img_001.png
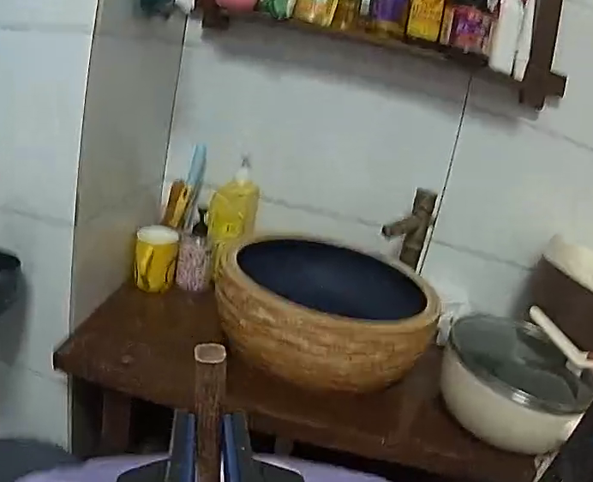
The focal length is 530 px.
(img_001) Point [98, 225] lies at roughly 83.5 centimetres from the camera.
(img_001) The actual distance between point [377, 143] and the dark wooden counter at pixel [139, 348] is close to 62.5 centimetres.
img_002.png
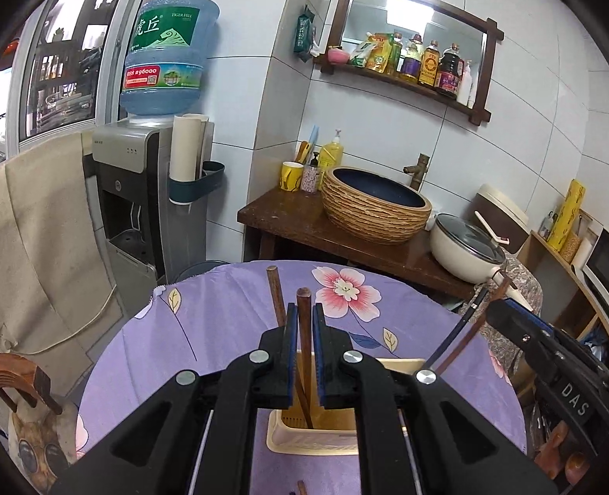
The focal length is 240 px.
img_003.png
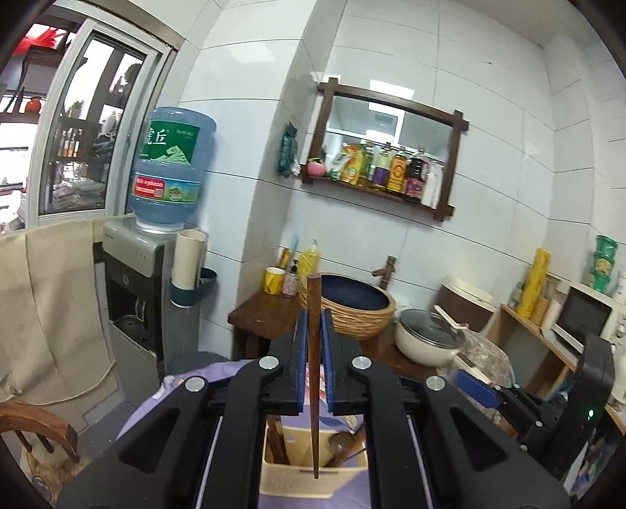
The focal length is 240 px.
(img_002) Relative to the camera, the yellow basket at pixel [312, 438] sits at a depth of 14.7 centimetres.
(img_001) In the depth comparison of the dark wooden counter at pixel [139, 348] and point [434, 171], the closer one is the dark wooden counter at pixel [139, 348].
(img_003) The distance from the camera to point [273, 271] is 109.0 centimetres.
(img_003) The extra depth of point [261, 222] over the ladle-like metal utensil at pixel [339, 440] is 66.3 centimetres.
